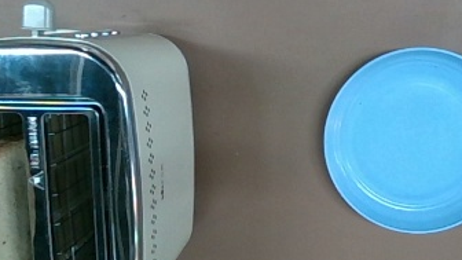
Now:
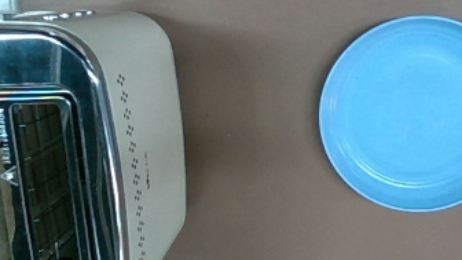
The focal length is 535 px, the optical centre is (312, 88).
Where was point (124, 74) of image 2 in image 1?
[147, 90]
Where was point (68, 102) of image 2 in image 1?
[96, 113]
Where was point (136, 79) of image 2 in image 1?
[158, 95]
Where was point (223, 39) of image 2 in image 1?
[236, 62]
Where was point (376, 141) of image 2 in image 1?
[376, 163]
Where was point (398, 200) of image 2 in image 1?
[395, 221]
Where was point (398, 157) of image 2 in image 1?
[396, 180]
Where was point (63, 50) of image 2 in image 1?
[96, 65]
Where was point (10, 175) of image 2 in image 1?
[37, 179]
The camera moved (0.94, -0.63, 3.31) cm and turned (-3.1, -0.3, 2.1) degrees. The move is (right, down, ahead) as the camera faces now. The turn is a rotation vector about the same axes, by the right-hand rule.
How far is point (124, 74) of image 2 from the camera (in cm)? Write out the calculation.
In image 1: (147, 90)
Lens distortion: small
With the camera's turn undone = (147, 90) rotated by (3.1, 0.3, -2.1) degrees = (150, 67)
Parallax in x = 150 - 124 = 26 px
Pixels from centre = 150 - 312 = -162 px
Depth = (focal length * move right - pixels from centre * move ahead) / parallax = (535 * 0.94 - (-162) * 3.31) / 26 = (502.9 - (-536.22)) / 26 = 1039.12 / 26 = 40.0 cm
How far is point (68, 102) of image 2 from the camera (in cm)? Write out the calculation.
In image 1: (96, 113)
Lens distortion: small
With the camera's turn undone = (96, 113) rotated by (3.1, 0.3, -2.1) degrees = (100, 92)
Parallax in x = 100 - 68 = 32 px
Pixels from centre = 100 - 312 = -212 px
Depth = (focal length * move right - pixels from centre * move ahead) / parallax = (535 * 0.94 - (-212) * 3.31) / 32 = (502.9 - (-701.72)) / 32 = 1204.62 / 32 = 37.6 cm
